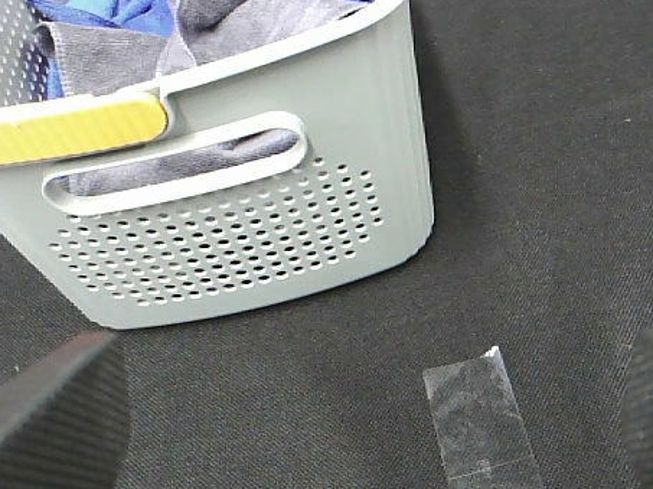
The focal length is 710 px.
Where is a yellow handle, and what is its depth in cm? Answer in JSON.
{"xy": [41, 133], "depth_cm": 29.1}
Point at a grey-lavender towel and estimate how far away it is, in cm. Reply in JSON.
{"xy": [214, 9], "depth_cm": 45.2}
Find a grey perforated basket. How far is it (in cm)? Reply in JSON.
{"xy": [251, 228], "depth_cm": 36.9}
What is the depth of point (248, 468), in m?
0.37
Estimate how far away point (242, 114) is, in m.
0.31
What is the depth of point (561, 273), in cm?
41.8
